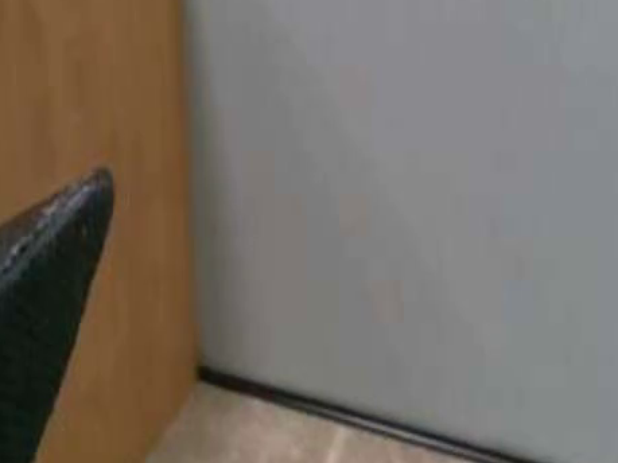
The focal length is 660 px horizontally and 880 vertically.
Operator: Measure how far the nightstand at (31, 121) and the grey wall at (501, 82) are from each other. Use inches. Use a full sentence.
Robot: From the nightstand at (31, 121) to the grey wall at (501, 82) it is 13.5 in.
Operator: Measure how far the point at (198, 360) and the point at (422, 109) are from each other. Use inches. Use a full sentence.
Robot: From the point at (198, 360) to the point at (422, 109) it is 12.7 in.
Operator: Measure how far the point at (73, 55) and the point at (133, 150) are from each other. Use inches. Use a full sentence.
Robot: From the point at (73, 55) to the point at (133, 150) it is 3.8 in.
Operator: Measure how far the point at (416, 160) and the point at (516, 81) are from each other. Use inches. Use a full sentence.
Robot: From the point at (416, 160) to the point at (516, 81) it is 3.8 in.
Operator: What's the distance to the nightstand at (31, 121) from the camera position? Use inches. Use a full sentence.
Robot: The nightstand at (31, 121) sits 17.2 in from the camera.
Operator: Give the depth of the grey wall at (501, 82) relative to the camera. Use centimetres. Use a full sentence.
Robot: In camera coordinates, the grey wall at (501, 82) has a depth of 50.6 cm.
